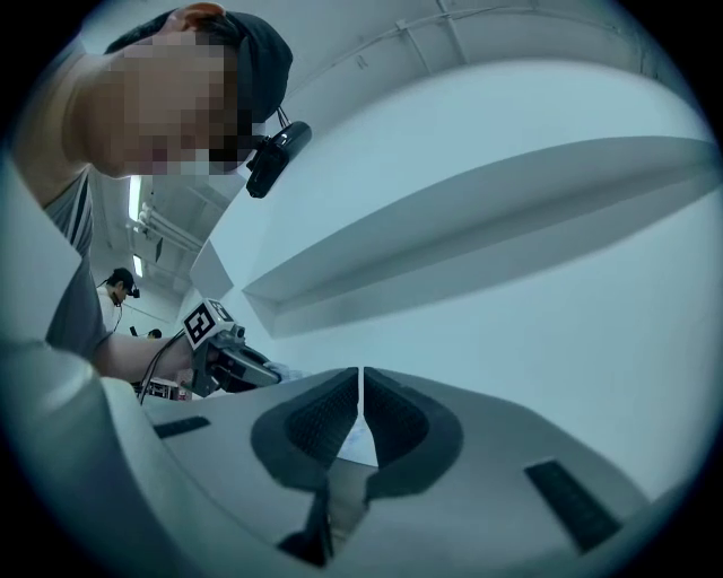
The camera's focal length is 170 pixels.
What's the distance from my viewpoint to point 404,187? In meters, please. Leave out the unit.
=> 0.312
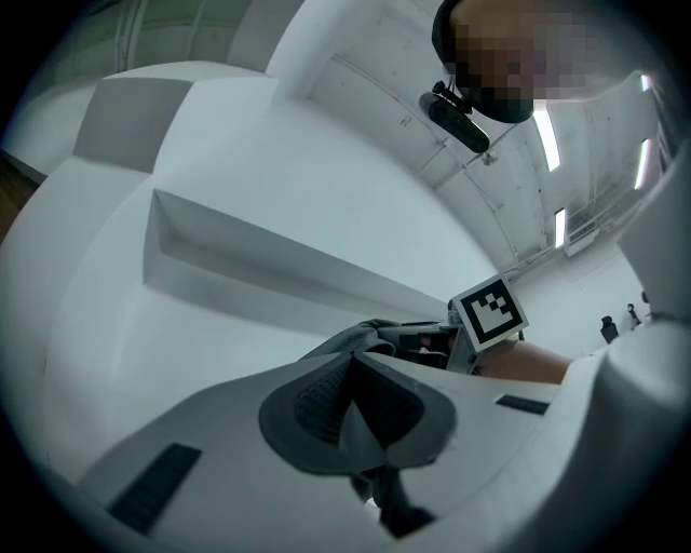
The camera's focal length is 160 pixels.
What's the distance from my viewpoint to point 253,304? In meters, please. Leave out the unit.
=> 0.362
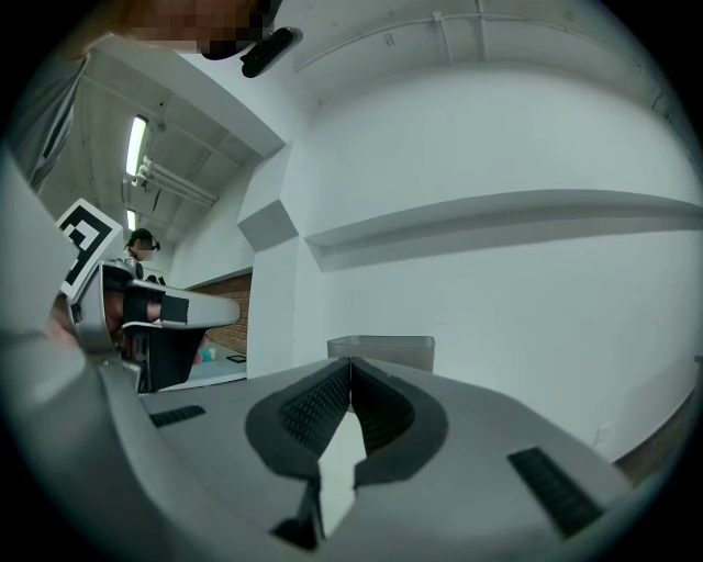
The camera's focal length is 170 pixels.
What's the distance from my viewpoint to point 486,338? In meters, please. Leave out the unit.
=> 0.498
